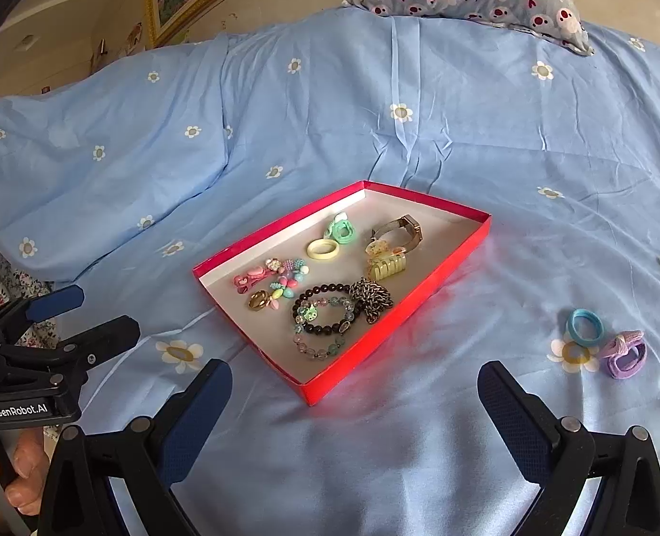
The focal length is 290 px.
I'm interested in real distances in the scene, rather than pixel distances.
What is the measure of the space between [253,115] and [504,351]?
0.820m

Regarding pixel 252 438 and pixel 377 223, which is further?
pixel 377 223

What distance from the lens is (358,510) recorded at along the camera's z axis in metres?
0.110

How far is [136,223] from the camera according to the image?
0.603 meters

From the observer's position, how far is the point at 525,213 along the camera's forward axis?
12.22 inches

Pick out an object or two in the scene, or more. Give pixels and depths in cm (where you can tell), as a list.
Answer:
- red tray (355,359): 19.5 cm
- purple hair tie (623,354)
- blue hair tie (585,327)

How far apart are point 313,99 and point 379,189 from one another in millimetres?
362

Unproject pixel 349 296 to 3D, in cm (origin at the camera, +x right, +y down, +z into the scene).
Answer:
(1.8, 2.6, 27.0)

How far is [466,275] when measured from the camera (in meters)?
0.263

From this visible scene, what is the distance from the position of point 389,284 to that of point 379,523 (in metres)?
0.206

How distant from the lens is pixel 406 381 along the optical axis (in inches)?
6.99

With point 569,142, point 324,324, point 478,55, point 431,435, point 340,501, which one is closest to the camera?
point 340,501

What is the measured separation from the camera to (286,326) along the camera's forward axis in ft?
0.821

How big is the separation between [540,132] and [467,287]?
0.402m

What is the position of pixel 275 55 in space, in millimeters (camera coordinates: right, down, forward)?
(-162, -577, 639)

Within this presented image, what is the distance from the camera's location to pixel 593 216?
275 mm

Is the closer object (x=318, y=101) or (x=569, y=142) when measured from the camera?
(x=569, y=142)

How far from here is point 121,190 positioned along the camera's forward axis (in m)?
0.595
